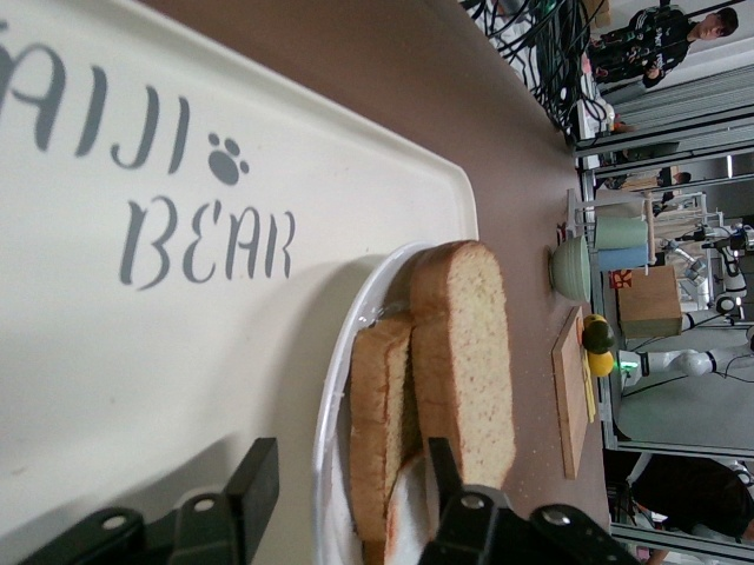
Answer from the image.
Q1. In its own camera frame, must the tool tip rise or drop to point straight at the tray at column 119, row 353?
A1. Up.

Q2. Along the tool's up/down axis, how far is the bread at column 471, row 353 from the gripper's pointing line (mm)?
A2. 25mm up.

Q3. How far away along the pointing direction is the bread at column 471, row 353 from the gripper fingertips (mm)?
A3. 62mm.

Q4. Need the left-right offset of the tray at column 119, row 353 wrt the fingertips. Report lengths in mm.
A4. 67mm to the left.

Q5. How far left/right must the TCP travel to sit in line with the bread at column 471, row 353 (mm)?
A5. 55mm to the right.

